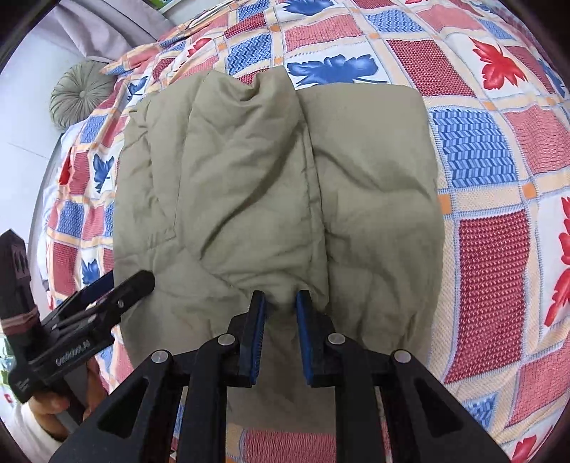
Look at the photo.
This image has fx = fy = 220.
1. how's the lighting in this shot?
bright and fairly even
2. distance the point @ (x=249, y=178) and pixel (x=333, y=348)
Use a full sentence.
In the real scene, the point @ (x=249, y=178) and pixel (x=333, y=348) are separated by 0.093m, point to point.
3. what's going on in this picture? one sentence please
a black gripper is held over a piece of olive-green clothing that's laid out on a colourful patchwork-patterned bedspread.
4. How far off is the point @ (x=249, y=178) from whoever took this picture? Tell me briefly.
The scene depth at the point @ (x=249, y=178) is 0.117m.
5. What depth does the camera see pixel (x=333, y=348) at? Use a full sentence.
From where the picture was taken, pixel (x=333, y=348) is about 0.070m away.
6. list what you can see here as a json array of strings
["olive-green garment", "patchwork-patterned bedspread", "black gripper fingers", "second black gripper or device", "hand", "round grey-green cushion"]
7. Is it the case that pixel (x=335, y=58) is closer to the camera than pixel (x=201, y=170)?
No.
